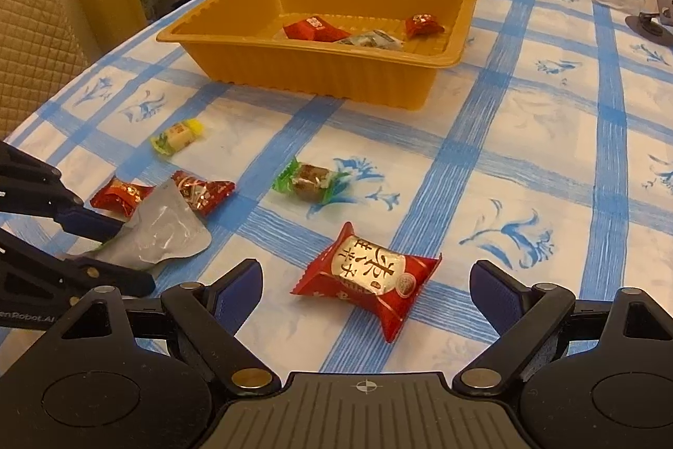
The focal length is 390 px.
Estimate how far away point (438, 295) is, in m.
0.204
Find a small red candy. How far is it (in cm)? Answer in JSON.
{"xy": [382, 280], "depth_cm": 18.2}
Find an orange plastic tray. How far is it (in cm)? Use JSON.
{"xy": [234, 37], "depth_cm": 29.0}
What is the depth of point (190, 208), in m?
0.236
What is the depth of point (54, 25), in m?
0.756
